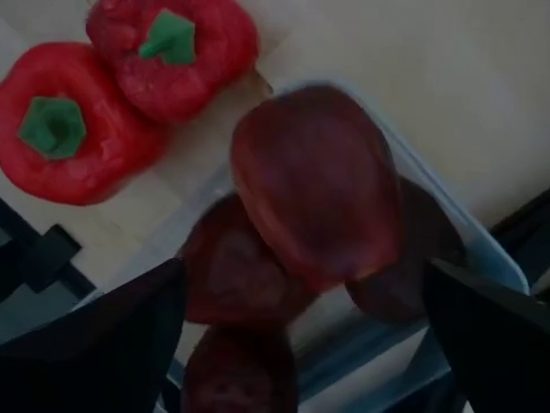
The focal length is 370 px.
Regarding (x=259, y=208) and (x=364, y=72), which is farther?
(x=364, y=72)

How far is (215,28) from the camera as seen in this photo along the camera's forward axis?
0.480 ft

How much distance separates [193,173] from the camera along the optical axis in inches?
9.48

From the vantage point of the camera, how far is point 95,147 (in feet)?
0.544

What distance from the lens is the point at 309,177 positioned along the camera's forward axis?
0.132m

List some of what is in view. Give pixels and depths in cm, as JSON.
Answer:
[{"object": "dark red apple", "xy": [315, 184], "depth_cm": 13.2}]

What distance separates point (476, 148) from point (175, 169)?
0.181 meters

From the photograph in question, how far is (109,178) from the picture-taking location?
0.172 meters

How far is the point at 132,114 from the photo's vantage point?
16.7cm

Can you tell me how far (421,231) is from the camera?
6.45 inches

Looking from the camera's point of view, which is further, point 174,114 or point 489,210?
point 489,210

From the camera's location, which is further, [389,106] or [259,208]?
[389,106]

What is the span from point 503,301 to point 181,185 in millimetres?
202

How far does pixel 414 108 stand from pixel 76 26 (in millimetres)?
205

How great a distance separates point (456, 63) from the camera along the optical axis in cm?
19.9

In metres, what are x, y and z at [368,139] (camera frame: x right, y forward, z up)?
(0.034, 0.135, 0.024)

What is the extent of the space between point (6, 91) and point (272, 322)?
162 mm

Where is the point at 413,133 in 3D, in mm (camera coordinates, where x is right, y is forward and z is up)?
(79, 214, 42)
